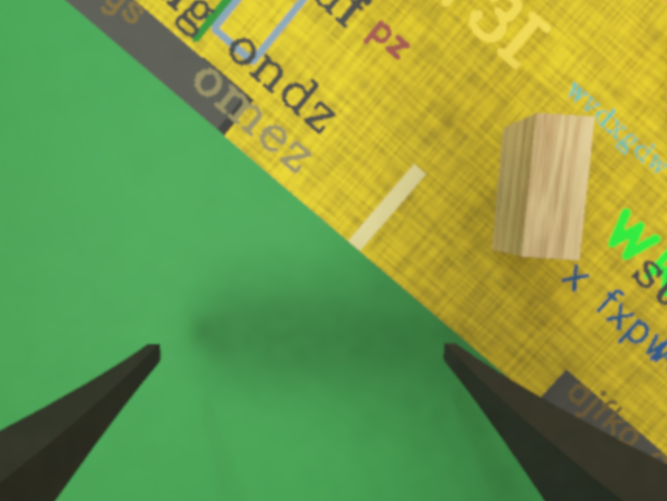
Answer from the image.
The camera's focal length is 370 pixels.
Relative to the camera, the surface at (146, 490) sits at a depth of 0.17 m.
From the lens, the surface at (436, 170) is about 0.16 m away.
The surface at (342, 56) lies at a distance from the surface at (411, 209) of about 0.07 m.
From where the picture was taken, the surface at (14, 42) is about 0.15 m away.
The surface at (353, 313) has a depth from the camera of 0.17 m.
The scene depth at the block seen at (543, 185) is 0.14 m.
